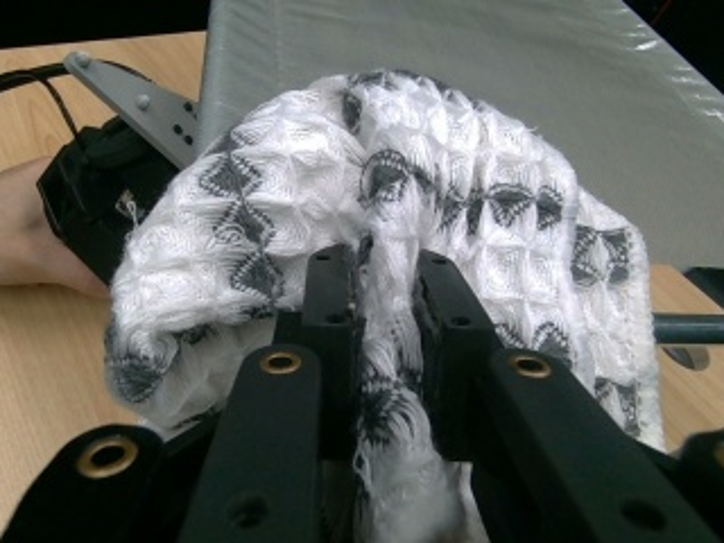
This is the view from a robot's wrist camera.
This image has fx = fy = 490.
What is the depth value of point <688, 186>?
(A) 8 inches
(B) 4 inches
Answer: A
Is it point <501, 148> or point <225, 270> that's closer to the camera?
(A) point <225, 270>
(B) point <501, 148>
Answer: A
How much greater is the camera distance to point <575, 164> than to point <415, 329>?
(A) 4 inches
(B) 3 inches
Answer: A
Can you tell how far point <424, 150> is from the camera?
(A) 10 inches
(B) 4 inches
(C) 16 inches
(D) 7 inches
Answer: B
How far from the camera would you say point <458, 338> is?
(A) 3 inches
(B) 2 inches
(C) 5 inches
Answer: A
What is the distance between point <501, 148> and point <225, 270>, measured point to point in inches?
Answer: 3 inches
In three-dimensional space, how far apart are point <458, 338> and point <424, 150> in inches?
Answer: 2 inches
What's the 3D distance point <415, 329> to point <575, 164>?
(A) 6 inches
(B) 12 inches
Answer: A
